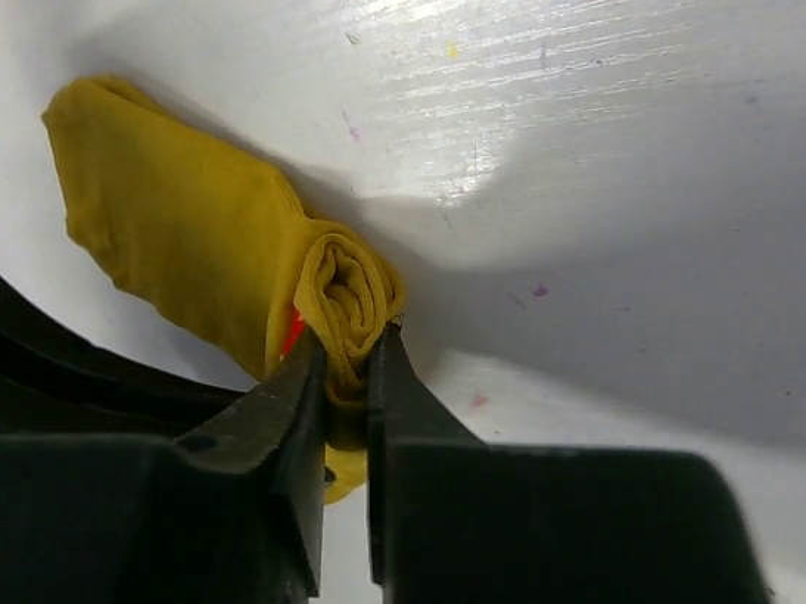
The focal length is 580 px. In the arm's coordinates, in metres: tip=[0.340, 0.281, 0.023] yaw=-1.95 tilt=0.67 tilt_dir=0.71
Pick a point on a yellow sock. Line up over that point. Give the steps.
Yellow sock: at (196, 227)
Going straight down, the gripper lands at: (379, 314)
Offset right in the picture ≈ -0.062 m
Offset up in the picture ≈ 0.011 m
Picture right, in the arm's axes = (cos(yaw), sin(yaw)) = (cos(-1.95), sin(-1.95)) = (-0.370, -0.929)
Picture up, in the arm's axes = (-sin(yaw), cos(yaw)) = (0.929, -0.370)
Move = offset right × picture right + offset up × picture up = -0.062 × (-0.370, -0.929) + 0.011 × (0.929, -0.370) = (0.033, 0.054) m
Target = tip + move = (0.340, 0.281) + (0.033, 0.054) = (0.373, 0.335) m
Distance to move = √(0.033² + 0.054²) = 0.063 m
Lined up to begin with (within 0.02 m)? 0.063 ≥ 0.02, so no
